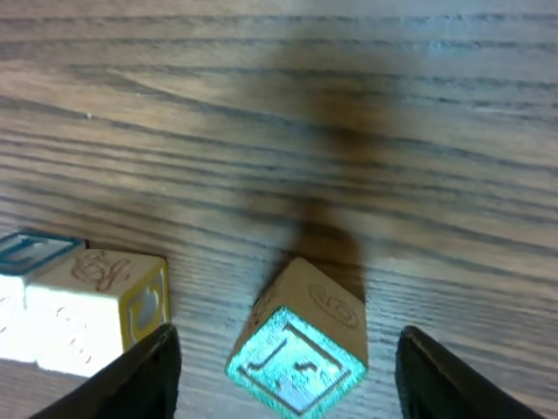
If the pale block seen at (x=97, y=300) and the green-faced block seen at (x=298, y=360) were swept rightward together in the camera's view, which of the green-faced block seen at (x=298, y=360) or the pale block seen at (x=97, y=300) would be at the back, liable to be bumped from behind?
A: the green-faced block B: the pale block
B
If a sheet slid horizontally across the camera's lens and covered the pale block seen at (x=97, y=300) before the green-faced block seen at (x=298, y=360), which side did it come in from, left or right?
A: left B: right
A
